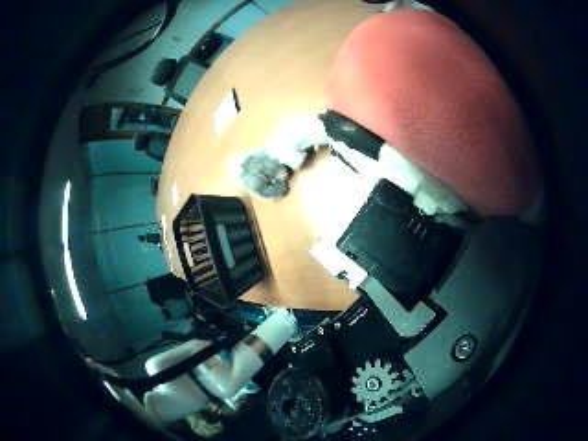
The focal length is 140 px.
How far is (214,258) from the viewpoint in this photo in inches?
10.21

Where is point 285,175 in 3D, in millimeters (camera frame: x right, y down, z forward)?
(-12, -84, 276)

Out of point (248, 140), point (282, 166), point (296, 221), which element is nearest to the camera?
point (282, 166)

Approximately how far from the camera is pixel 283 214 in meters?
0.31

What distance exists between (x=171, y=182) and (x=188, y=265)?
0.85 m

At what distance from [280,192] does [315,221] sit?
3.78 inches

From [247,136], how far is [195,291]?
1.893ft

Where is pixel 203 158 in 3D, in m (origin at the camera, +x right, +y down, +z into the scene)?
(-0.393, -0.256, 0.517)

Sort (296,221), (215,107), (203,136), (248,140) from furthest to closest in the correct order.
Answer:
(203,136)
(215,107)
(248,140)
(296,221)

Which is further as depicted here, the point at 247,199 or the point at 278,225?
the point at 247,199

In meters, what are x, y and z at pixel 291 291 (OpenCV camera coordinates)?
(0.000, 0.196, 0.332)

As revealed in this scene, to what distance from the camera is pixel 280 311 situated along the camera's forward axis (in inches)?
15.32

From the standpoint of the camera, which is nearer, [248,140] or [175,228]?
[248,140]

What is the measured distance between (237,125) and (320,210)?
0.38m

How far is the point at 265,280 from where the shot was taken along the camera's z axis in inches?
14.97

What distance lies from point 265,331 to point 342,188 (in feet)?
1.41

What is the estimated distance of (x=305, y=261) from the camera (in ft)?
0.98

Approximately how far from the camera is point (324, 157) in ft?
0.81

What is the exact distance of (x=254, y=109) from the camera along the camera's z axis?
12.93 inches

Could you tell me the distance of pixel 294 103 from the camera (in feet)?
0.86

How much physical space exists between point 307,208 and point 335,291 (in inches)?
7.42

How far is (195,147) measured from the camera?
0.56 metres

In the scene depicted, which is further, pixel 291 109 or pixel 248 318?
pixel 248 318
